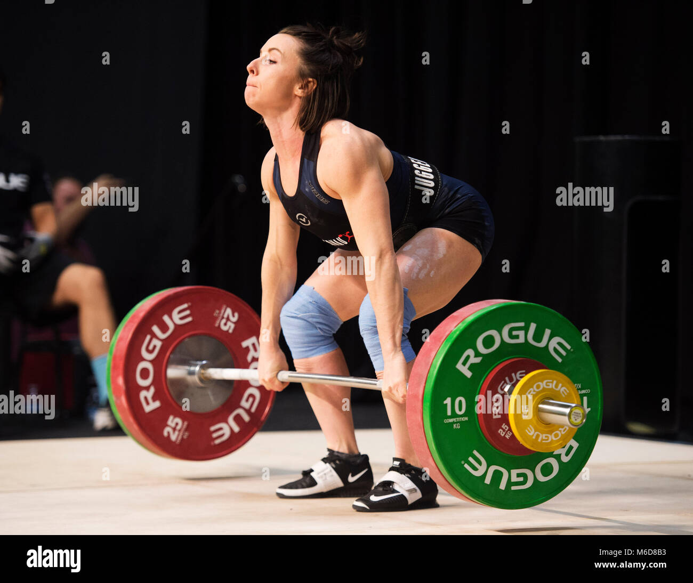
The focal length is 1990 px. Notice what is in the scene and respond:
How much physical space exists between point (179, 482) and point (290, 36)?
1.46 meters

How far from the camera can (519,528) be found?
13.4ft

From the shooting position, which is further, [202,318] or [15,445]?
[15,445]

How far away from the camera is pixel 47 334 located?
29.5ft

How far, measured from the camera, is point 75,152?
8.93 meters

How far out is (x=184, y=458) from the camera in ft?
17.8

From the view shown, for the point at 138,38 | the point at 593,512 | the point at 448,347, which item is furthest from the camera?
the point at 138,38

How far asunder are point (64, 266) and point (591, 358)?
178 inches

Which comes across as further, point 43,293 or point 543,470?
point 43,293

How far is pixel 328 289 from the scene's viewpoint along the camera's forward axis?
487 cm

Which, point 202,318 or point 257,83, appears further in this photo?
point 202,318

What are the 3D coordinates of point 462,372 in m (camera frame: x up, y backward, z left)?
(-0.16, -3.84, -0.22)

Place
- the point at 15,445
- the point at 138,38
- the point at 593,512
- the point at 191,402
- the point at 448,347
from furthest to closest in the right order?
the point at 138,38
the point at 15,445
the point at 191,402
the point at 593,512
the point at 448,347

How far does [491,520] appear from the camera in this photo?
14.1ft

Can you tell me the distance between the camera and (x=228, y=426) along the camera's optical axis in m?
5.59

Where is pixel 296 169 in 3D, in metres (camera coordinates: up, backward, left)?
(0.28, -4.54, 0.11)

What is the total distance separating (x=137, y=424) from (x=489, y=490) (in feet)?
5.45

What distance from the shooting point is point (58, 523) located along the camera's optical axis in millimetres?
4234

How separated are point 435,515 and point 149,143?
16.4 ft

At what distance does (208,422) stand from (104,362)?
2.44m

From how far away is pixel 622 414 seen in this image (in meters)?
7.52

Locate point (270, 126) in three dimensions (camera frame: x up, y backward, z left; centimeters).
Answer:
(39, -468, 18)

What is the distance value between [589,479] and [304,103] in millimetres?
1546
